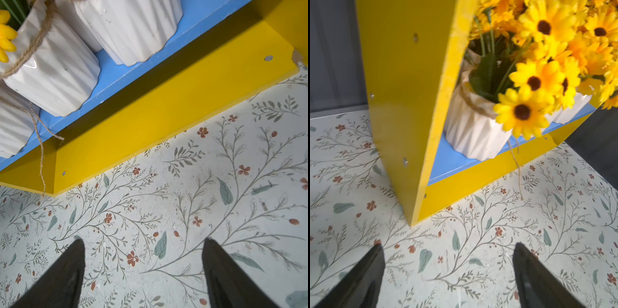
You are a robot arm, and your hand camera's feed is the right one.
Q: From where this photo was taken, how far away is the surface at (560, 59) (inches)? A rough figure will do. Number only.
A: 6
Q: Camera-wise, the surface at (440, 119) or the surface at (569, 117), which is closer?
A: surface at (440, 119)
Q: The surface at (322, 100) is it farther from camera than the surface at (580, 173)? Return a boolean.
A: false
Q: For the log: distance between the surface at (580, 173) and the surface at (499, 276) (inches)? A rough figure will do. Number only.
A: 15
